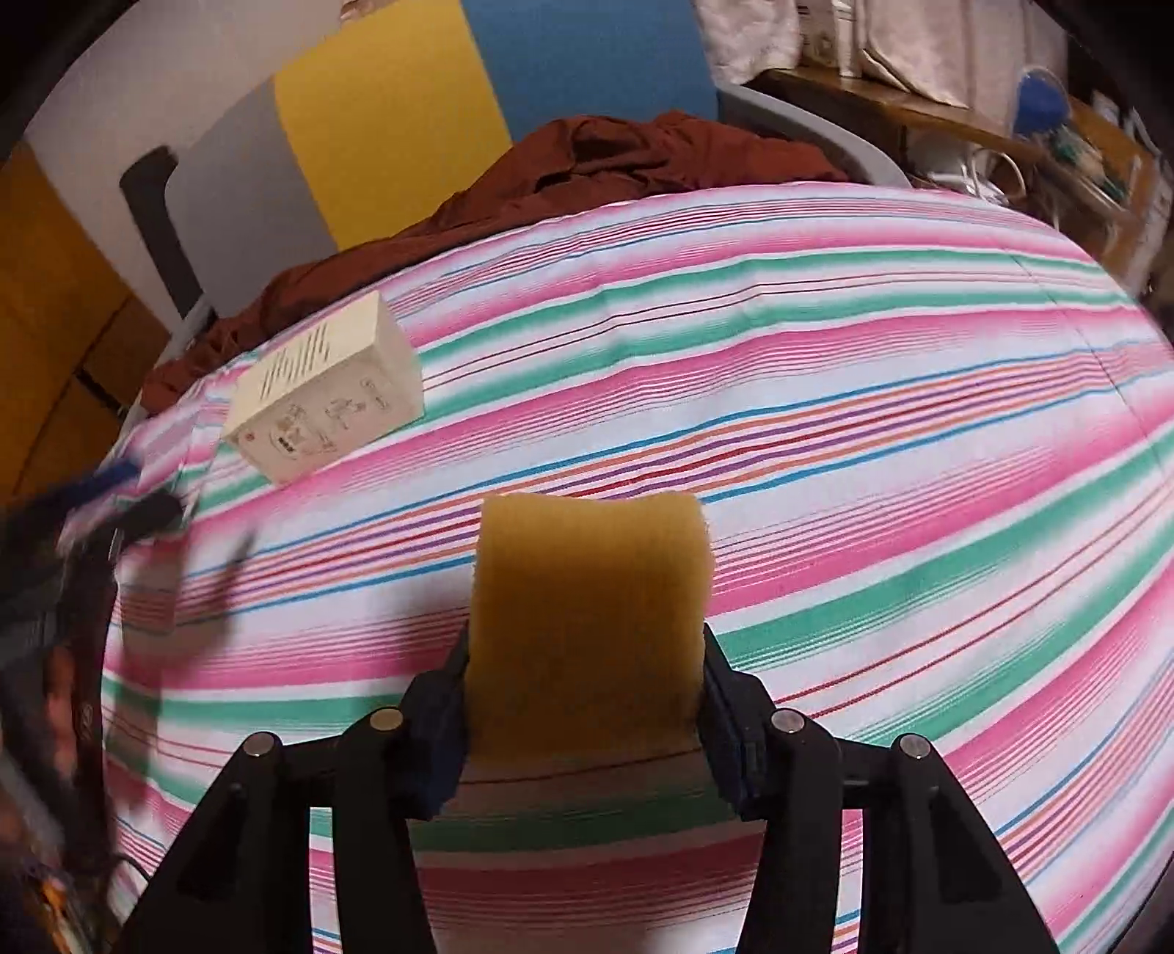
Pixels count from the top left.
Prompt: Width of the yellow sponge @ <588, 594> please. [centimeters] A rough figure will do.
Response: That'd be about 5 centimeters.

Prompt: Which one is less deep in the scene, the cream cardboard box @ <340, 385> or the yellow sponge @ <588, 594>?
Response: The yellow sponge, I think.

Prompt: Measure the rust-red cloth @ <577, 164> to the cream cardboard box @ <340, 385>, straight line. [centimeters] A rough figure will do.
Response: About 36 centimeters, straight-line.

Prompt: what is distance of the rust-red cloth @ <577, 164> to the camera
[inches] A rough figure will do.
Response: Depth: 14 inches.

